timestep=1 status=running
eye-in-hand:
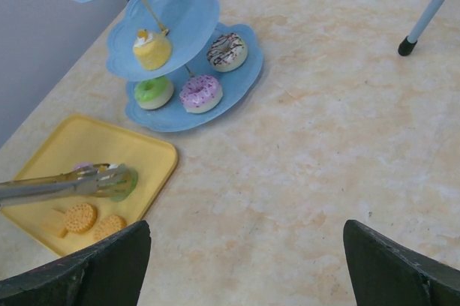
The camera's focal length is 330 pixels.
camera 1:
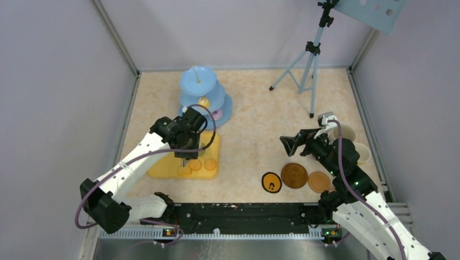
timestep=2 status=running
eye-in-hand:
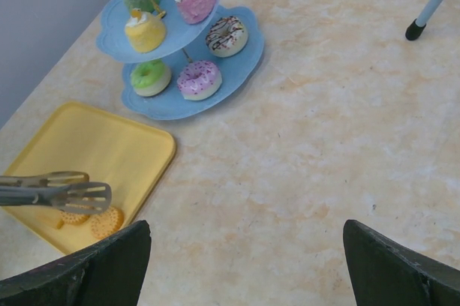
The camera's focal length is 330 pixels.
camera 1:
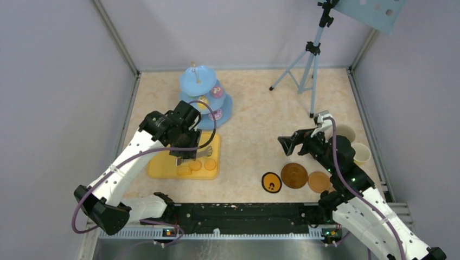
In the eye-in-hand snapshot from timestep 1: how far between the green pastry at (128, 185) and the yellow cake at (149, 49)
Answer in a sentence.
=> As the crow flies, the green pastry at (128, 185) to the yellow cake at (149, 49) is 19.8 centimetres.
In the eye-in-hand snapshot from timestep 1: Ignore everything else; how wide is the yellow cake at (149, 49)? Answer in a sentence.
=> The yellow cake at (149, 49) has a width of 5.5 centimetres.
